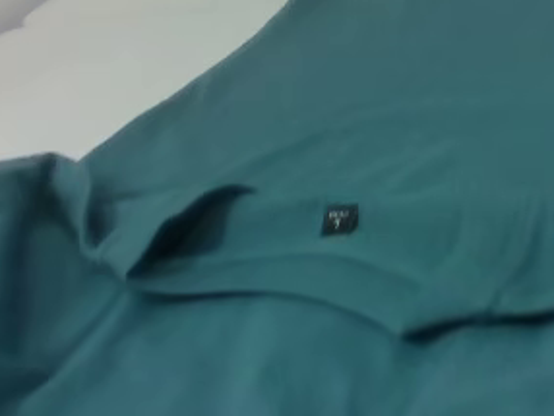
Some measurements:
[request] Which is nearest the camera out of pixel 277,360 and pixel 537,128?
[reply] pixel 277,360
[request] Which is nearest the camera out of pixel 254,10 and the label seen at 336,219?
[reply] the label seen at 336,219
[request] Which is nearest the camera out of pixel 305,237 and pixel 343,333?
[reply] pixel 343,333
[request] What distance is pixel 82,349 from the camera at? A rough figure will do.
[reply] 47 cm
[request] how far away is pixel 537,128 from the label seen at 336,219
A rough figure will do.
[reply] 9 cm
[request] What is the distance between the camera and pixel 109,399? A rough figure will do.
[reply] 44 cm
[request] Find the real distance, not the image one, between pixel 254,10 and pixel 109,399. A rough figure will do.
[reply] 42 cm
